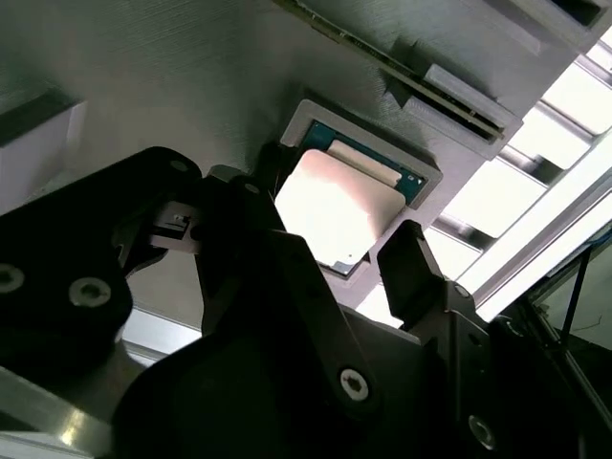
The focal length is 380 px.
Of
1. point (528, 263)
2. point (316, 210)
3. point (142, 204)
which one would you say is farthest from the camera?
point (528, 263)

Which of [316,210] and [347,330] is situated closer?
[347,330]

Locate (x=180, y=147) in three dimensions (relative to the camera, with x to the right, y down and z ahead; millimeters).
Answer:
(-47, -30, 144)

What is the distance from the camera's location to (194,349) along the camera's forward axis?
6.8cm

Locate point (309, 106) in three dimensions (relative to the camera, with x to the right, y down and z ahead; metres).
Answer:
(0.001, -0.039, 0.122)

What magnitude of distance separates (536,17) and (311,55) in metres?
0.064

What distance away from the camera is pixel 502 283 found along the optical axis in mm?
190

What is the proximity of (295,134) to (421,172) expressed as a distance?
0.155 ft

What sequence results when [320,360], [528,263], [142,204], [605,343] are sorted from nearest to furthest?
[320,360] → [142,204] → [528,263] → [605,343]

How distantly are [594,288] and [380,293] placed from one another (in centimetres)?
126.0

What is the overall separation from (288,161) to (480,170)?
0.260 ft

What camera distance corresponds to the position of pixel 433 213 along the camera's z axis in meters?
0.158

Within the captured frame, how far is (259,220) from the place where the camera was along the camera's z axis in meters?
0.103

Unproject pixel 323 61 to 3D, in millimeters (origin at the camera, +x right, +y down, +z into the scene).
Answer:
(6, -55, 125)

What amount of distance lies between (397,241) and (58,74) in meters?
0.135

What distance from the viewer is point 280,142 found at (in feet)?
0.426

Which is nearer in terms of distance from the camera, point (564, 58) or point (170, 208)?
point (170, 208)

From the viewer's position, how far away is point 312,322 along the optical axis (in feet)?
0.238

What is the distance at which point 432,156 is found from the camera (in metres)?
0.143

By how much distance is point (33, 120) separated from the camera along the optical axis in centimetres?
11.8

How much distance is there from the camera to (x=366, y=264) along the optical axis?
160 mm

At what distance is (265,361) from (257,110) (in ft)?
0.308
